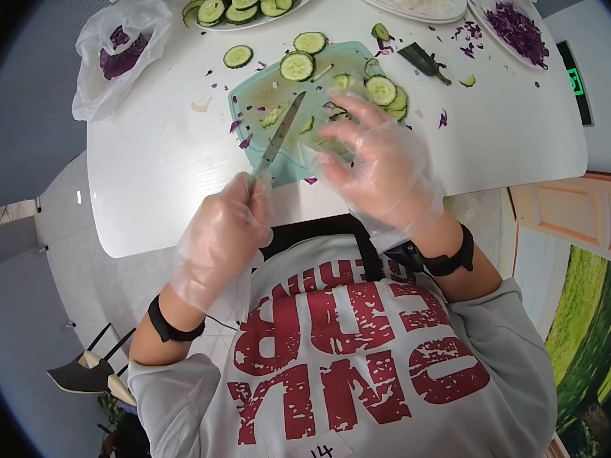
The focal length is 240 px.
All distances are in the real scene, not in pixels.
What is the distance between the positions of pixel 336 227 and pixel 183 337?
26.9 centimetres

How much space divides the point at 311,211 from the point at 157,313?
0.220m

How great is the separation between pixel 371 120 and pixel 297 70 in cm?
11.5

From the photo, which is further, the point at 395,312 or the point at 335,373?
the point at 395,312

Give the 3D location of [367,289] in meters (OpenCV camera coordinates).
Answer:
(0.065, 0.064, 0.238)

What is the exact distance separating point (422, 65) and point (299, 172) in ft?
0.660

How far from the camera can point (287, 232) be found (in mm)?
400

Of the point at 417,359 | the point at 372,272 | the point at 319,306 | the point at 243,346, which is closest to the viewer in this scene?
the point at 417,359

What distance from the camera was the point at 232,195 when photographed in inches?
8.09

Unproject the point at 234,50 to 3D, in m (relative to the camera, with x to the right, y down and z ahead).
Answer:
(-0.097, -0.231, 0.230)

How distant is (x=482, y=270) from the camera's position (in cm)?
21.9

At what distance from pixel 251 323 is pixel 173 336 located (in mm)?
97

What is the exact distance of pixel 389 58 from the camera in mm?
219

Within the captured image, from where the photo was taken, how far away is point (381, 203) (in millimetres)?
197

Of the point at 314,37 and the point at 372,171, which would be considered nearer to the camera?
the point at 372,171

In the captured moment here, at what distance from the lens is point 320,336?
0.213 metres

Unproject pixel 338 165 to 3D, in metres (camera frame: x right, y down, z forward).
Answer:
(0.031, -0.061, 0.219)

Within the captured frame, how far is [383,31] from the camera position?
0.201 meters

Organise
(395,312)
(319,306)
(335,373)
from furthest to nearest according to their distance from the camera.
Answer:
(319,306) > (395,312) > (335,373)

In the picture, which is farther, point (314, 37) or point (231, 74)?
point (231, 74)

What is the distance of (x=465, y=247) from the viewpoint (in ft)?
0.670

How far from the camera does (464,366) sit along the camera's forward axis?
0.427 feet

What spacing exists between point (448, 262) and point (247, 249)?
0.208 m
